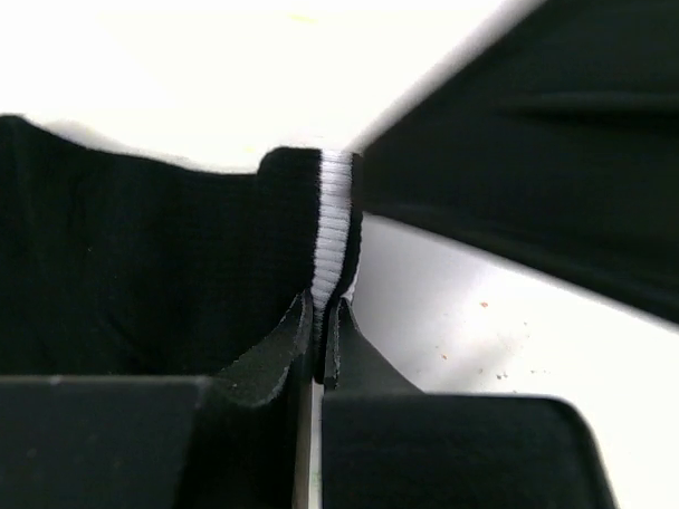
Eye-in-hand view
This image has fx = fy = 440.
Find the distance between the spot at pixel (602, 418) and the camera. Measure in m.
Approximately 0.19 m.
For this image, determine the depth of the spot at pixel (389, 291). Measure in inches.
About 7 in.
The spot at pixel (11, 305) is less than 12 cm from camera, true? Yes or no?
No.
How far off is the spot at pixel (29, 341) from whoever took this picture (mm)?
The depth is 157 mm.
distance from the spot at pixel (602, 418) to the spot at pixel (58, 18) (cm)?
The distance is about 27 cm.
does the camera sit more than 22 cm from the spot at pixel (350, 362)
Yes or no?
No.
